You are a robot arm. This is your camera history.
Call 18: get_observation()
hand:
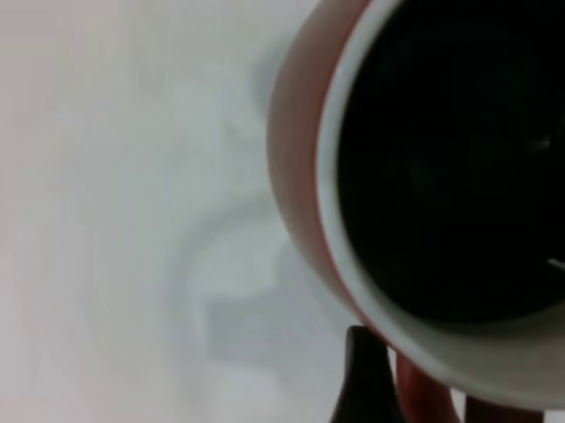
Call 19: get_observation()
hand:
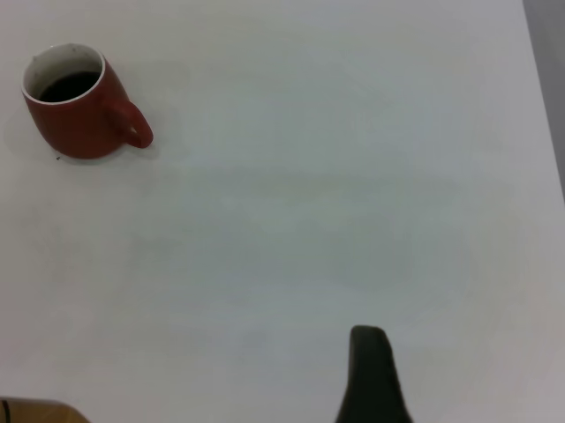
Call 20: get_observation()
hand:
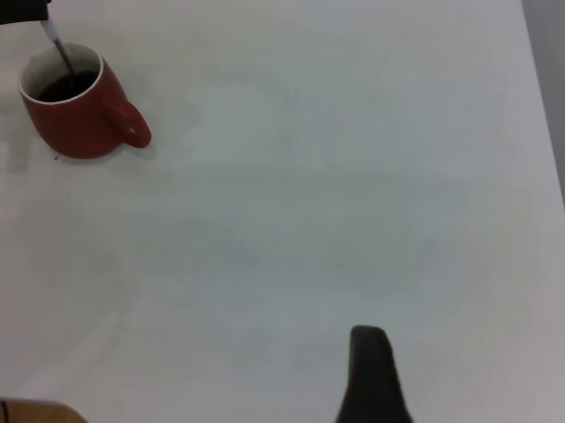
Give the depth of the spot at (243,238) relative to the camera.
Roughly 0.530m.

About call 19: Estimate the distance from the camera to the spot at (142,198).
That's 0.554m.

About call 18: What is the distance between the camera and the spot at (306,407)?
Somewhere near 0.205m.

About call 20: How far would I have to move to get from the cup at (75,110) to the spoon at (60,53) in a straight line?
Best guess: 0.082m.

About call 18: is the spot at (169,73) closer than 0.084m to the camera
No

